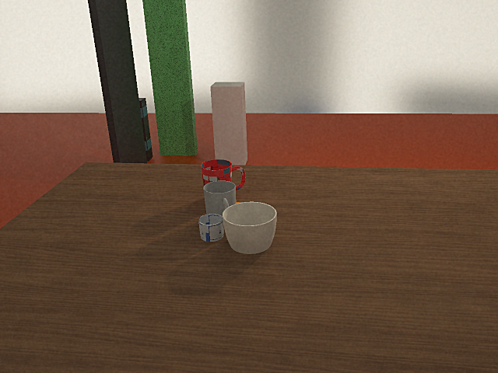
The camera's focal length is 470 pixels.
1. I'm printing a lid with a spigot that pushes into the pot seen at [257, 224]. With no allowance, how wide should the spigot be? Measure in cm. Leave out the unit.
11.0
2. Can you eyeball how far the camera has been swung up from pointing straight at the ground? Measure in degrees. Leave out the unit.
67
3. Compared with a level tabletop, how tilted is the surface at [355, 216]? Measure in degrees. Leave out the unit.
0
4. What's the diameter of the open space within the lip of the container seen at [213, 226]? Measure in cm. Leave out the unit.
5.2
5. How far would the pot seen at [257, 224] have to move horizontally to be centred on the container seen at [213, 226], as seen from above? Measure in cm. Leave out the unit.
9.5
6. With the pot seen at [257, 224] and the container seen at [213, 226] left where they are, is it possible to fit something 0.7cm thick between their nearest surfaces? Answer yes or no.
Yes.
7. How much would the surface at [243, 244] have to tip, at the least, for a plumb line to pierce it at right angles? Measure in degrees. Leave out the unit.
77
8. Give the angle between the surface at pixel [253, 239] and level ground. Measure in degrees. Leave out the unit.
81
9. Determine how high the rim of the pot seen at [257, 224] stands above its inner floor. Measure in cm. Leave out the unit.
6.4
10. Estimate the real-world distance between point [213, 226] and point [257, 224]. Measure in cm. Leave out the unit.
10.4
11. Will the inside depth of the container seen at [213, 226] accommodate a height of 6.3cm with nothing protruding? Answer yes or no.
No.
